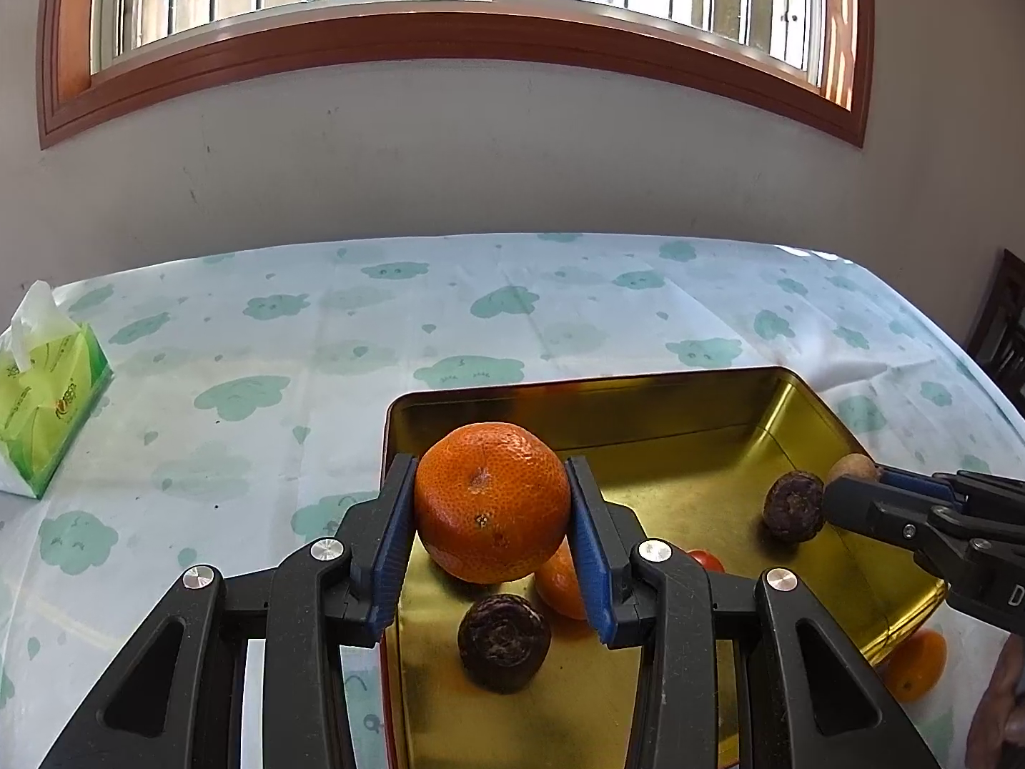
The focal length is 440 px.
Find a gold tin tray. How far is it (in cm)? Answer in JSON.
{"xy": [691, 449], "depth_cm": 23.7}
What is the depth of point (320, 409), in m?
0.256
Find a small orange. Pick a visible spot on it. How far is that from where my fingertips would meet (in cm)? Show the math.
Where the fingertips would meet: at (488, 466), depth ≈ 13.1 cm
Small orange: at (492, 492), depth ≈ 9.7 cm
Forward = object depth − fingertip depth = 9.7 − 13.1 = -3.4 cm
Right of the fingertips ≈ 0.1 cm
Down from the fingertips ≈ -0.3 cm
Distance = √(forward² + right² + down²) = √((-3.4)² + 0.1² + (-0.3)²) = 3.4 cm
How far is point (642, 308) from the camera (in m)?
0.384
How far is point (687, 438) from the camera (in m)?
0.244
